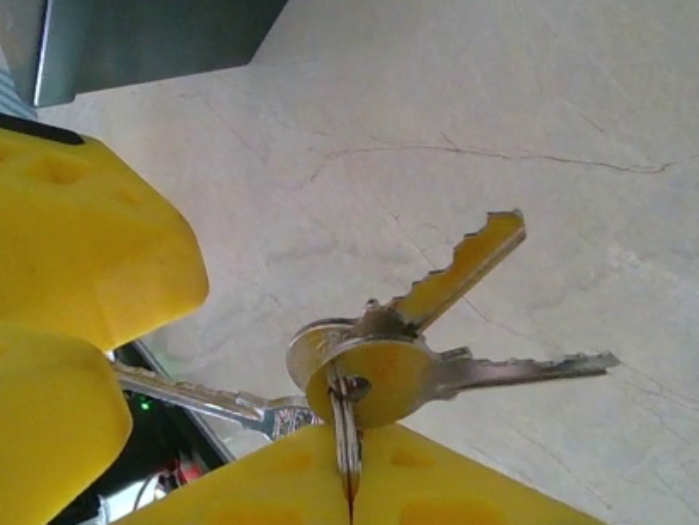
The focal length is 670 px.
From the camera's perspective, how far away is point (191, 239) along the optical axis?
0.354 ft

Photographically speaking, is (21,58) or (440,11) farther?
(21,58)

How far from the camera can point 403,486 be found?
75 mm

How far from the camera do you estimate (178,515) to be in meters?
0.070

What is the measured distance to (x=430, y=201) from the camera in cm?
20.2

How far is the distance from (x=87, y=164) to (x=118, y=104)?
12.70 inches

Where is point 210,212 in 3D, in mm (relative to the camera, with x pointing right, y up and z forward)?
(-71, 26, 342)

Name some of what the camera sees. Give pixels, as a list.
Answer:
- keys (433,311)

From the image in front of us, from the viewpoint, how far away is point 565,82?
0.151 metres

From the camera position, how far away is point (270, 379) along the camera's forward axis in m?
0.344

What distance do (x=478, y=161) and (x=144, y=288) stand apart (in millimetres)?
103

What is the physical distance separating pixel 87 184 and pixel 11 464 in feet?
0.176

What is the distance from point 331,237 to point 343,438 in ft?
0.571

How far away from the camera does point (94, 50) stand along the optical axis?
20.2 centimetres

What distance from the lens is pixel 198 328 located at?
0.412 meters

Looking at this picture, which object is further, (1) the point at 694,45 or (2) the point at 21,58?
(2) the point at 21,58

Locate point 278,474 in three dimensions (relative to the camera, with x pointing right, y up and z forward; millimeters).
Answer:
(-8, -24, 78)

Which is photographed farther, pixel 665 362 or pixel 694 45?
pixel 665 362
